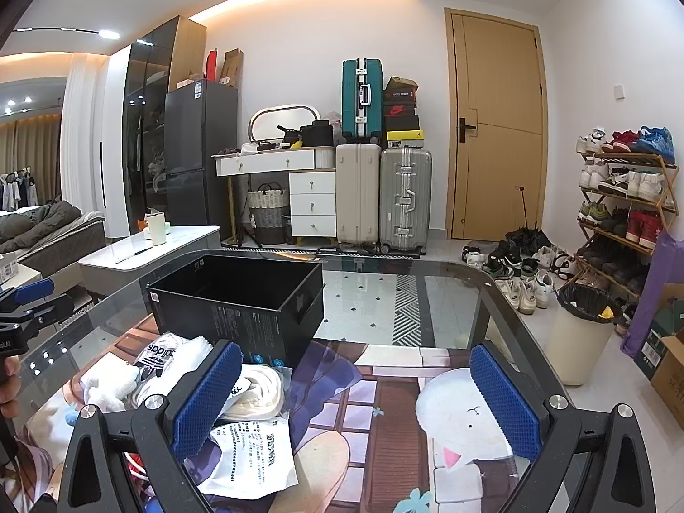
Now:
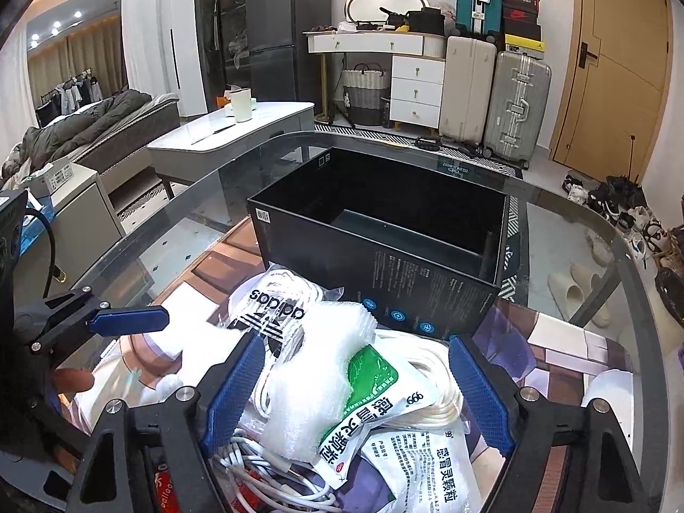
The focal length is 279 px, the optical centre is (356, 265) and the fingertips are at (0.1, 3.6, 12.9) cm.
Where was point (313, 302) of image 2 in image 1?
[180, 345]
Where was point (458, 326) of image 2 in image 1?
[273, 352]
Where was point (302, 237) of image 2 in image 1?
[180, 311]
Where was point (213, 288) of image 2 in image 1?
[128, 354]
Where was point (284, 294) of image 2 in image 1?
[167, 345]
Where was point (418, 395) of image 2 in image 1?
[240, 389]
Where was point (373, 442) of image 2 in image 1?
[218, 428]
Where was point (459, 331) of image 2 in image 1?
[277, 355]
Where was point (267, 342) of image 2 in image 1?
[155, 371]
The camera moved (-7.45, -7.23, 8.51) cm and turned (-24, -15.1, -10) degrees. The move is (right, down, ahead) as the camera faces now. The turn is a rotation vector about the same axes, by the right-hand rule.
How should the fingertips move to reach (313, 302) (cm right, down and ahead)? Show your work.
In image 1: (180, 345)
Lens distortion: too large to triangulate
Depth by eye ≈ 17.7 cm
Right of the camera = (x − centre x) × depth / focal length = (313 − 356) × 17.7 / 279 = -2.7 cm
Down from the camera = (y − centre y) × depth / focal length = (302 − 265) × 17.7 / 279 = 2.3 cm
From the fingertips = (right, down, depth) − fingertips = (-2.7, 2.3, 17.7) − (0.1, 3.6, 12.9) = (-2.8, -1.3, 4.8) cm
Between the fingers? no
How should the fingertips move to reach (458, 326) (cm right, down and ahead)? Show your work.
In image 1: (273, 352)
Lens distortion: too large to triangulate
Depth by eye ≈ 16.3 cm
Right of the camera ≈ 6.3 cm
Down from the camera ≈ 3.8 cm
From the fingertips = (right, down, depth) − fingertips = (6.3, 3.8, 16.3) − (0.1, 3.6, 12.9) = (6.2, 0.2, 3.4) cm
Between the fingers? no
